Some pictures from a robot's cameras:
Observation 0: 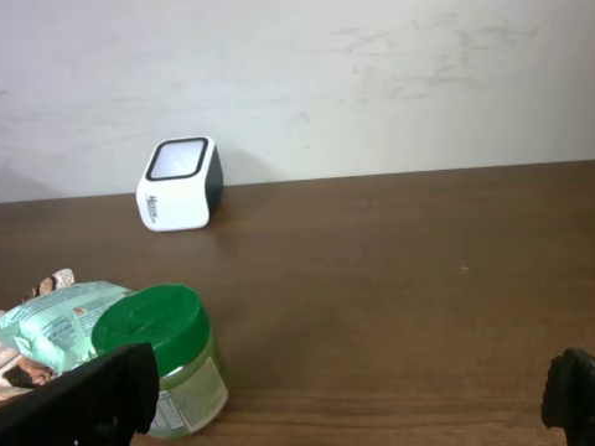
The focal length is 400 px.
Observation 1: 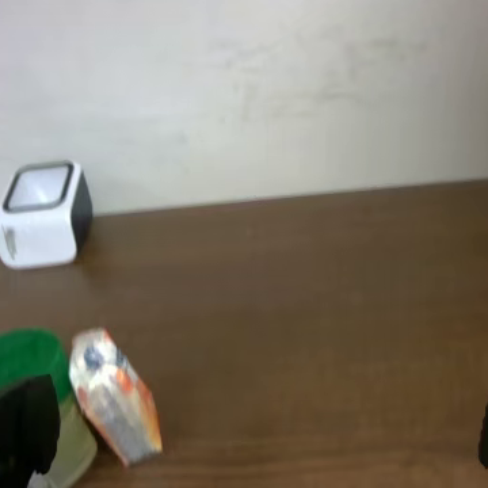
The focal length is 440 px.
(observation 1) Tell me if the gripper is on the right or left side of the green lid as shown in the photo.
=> right
